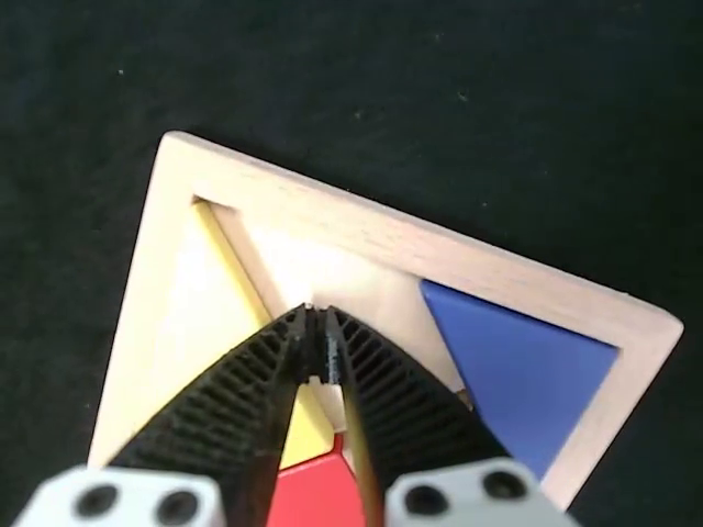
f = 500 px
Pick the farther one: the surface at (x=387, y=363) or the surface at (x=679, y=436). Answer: The surface at (x=679, y=436)
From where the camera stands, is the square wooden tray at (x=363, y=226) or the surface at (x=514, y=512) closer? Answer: The surface at (x=514, y=512)
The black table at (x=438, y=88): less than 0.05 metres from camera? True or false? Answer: False
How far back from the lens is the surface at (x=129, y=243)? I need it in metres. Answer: ~0.127 metres
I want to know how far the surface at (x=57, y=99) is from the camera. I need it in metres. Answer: ~0.115 metres
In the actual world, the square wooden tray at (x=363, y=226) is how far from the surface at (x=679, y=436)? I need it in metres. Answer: ~0.102 metres
